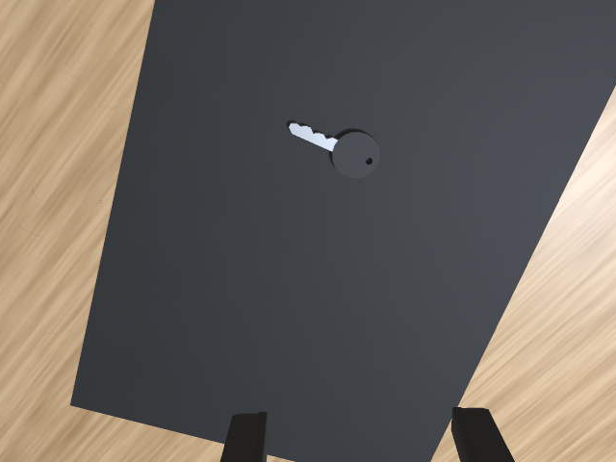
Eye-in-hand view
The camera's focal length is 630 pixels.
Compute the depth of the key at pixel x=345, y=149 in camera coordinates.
I'd estimate 35.1 centimeters.

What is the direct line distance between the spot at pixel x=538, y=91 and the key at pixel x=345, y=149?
Somewhere around 11.0 centimeters.

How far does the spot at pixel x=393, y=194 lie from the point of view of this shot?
Close to 36.4 centimeters.

